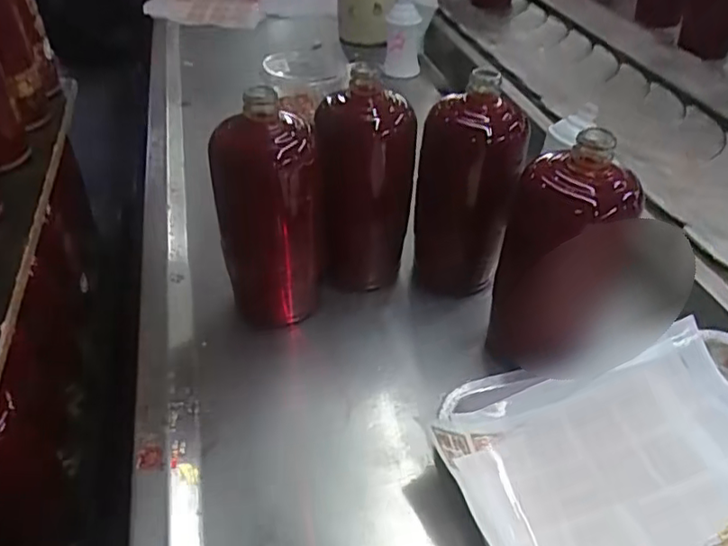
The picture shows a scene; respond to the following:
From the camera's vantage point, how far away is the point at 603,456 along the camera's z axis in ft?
1.403

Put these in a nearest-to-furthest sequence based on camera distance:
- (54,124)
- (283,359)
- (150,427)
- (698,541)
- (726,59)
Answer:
(698,541) < (150,427) < (283,359) < (54,124) < (726,59)

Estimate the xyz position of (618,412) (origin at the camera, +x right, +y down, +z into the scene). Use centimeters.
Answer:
(18.4, 10.1, 44.8)

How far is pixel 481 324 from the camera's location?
54.0 cm

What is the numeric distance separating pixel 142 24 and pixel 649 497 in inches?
46.15

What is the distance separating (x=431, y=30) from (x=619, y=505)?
93.4cm

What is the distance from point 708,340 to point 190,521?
1.313 ft

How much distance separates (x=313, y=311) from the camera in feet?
1.756

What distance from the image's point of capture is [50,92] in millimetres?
745

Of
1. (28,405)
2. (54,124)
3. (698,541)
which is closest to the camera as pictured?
(698,541)

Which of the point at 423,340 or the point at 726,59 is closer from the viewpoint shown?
the point at 423,340

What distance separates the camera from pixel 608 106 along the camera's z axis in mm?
737

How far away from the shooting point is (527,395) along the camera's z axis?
18.00 inches

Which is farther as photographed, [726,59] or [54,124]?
[726,59]

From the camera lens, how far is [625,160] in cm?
69.8

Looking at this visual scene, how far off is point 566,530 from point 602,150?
24.4 centimetres

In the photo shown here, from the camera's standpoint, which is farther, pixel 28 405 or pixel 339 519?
pixel 28 405

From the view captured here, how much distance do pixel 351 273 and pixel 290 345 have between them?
8.6 cm

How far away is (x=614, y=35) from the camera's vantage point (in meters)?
1.042

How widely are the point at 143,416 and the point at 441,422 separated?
0.212m

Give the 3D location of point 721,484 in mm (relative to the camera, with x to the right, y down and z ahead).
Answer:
(236, 140, 409)

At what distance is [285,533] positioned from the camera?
38.3cm

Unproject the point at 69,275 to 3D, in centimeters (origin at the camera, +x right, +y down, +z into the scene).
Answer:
(-34.4, 0.3, 72.3)
